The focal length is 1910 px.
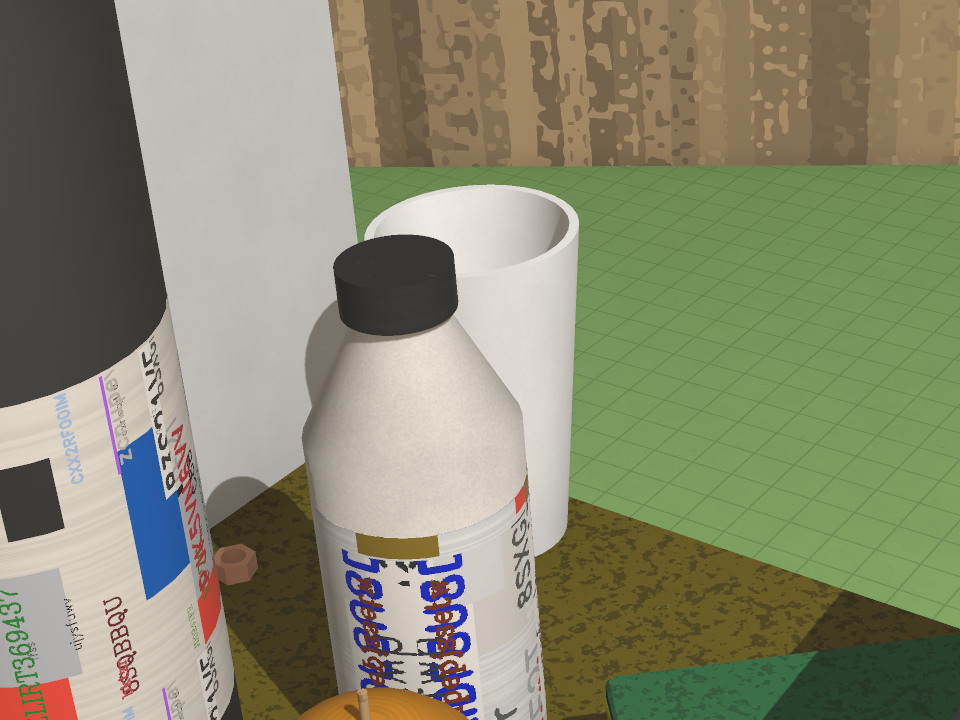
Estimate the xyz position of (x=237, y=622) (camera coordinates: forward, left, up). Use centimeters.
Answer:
(61.0, 7.7, -8.4)

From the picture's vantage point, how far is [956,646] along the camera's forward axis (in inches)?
20.23

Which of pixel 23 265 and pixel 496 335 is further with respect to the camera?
pixel 496 335

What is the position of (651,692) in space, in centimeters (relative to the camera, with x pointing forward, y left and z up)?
(50.7, -4.6, -8.8)

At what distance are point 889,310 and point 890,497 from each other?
0.454 metres

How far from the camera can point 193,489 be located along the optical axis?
1.579ft

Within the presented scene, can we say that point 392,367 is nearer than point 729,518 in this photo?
Yes

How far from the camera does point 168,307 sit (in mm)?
468

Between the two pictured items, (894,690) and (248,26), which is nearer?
(894,690)

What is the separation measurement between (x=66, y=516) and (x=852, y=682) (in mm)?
209

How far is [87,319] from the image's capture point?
429 millimetres

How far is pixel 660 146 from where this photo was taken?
3.020 m

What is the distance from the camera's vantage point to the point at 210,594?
495mm

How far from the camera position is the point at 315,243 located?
2.189ft

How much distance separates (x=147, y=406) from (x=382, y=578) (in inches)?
3.05

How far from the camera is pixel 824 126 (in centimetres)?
295.6

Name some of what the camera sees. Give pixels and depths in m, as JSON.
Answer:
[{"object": "bottle", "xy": [422, 494], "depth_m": 0.472}]

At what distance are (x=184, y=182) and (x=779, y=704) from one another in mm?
251
